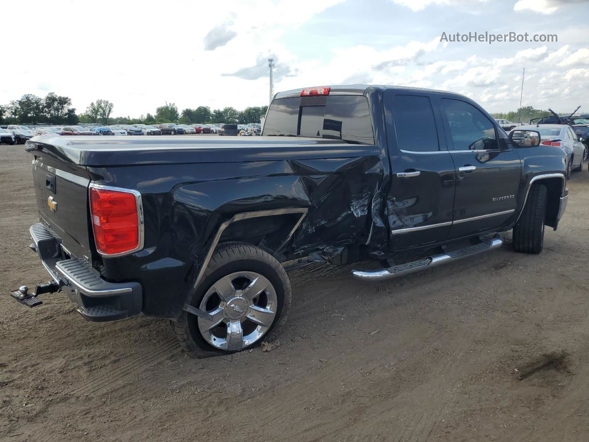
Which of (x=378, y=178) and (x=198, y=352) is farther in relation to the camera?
(x=378, y=178)

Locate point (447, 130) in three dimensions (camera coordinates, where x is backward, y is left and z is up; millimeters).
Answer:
(-4531, -1541, 913)

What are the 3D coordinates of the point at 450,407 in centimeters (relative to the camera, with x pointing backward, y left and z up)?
(-280, -97, -116)

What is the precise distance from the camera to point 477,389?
299 cm

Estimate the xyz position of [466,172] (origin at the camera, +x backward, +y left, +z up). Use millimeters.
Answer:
(-4527, -1729, 487)

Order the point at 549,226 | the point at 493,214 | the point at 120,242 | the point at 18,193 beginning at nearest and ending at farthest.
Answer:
the point at 120,242, the point at 493,214, the point at 549,226, the point at 18,193

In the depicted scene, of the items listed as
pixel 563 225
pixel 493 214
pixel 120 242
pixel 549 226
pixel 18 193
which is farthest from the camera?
pixel 18 193

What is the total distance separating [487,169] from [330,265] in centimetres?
202

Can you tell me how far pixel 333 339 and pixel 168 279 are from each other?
1510mm

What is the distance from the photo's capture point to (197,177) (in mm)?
2879

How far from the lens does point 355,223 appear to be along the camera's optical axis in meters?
3.90

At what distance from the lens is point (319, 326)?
3.92 m

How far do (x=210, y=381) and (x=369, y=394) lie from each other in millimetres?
1071

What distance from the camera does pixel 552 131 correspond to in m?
12.2

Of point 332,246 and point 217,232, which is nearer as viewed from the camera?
point 217,232

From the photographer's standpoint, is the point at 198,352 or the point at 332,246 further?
the point at 332,246

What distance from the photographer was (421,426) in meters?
2.64

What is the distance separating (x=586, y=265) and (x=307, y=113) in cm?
387

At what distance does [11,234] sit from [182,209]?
16.3 feet

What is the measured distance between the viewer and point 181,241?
289 cm

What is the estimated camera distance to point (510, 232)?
276 inches

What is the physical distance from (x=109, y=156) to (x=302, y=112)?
2615 millimetres

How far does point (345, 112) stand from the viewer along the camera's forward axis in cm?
426
